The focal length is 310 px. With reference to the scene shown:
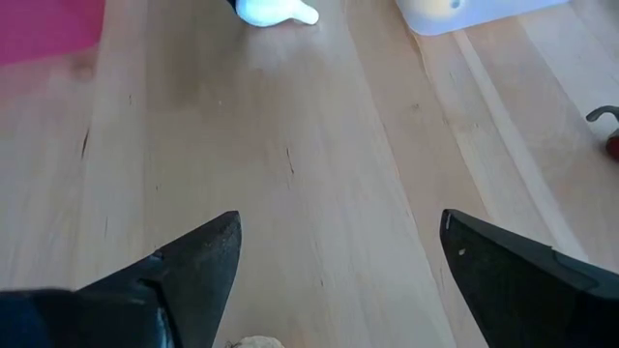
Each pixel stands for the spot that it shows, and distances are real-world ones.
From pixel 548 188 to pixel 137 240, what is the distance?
28.3cm

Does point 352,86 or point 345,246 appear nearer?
point 345,246

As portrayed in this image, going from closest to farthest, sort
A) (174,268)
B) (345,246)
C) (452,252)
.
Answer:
(174,268) < (452,252) < (345,246)

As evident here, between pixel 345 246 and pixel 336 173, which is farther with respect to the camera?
pixel 336 173

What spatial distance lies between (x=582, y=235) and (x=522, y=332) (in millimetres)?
176

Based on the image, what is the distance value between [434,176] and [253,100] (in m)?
0.152

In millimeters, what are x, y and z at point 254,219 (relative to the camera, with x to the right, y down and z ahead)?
(-37, 33, 218)

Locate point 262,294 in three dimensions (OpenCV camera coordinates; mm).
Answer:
(-29, 77, 198)

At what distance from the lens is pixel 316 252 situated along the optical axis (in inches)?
8.09

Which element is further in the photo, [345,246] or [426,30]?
[426,30]

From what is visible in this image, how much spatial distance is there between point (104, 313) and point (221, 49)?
0.907 feet

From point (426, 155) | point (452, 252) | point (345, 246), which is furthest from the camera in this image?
point (426, 155)

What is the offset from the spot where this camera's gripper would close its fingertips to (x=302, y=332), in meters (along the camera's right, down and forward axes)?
(-0.014, 0.077, 0.079)

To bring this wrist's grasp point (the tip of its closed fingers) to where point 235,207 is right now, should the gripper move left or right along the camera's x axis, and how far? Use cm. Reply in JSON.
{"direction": "left", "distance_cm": 6.2}

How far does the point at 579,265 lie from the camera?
0.066 meters

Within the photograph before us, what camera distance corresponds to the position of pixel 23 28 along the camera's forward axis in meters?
0.272

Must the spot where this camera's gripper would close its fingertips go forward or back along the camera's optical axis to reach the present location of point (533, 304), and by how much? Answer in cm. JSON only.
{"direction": "back", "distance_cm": 4.3}

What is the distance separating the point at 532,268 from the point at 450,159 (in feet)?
0.551

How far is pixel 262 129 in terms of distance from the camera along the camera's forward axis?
247 mm

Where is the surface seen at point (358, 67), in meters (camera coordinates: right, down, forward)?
(0.042, -0.088, 0.263)

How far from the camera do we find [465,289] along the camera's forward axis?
91 mm

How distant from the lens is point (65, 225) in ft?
0.752

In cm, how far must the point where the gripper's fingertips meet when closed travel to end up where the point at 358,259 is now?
10.2

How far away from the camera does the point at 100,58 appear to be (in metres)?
0.295

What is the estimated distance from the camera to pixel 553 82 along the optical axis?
24.0 cm

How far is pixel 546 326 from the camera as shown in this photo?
0.208ft

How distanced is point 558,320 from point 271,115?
219mm
